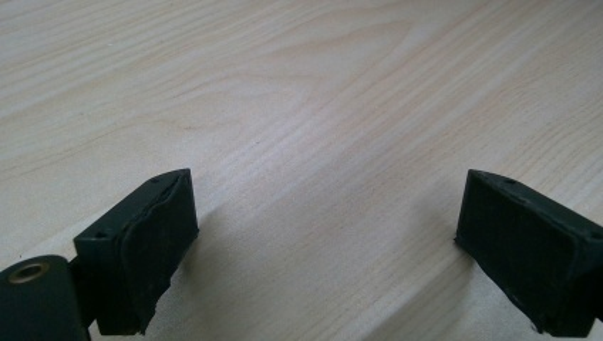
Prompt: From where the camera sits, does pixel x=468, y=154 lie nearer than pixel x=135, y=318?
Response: Nope

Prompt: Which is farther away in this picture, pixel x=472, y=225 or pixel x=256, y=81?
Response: pixel x=256, y=81

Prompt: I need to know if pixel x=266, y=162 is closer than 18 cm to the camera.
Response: Yep

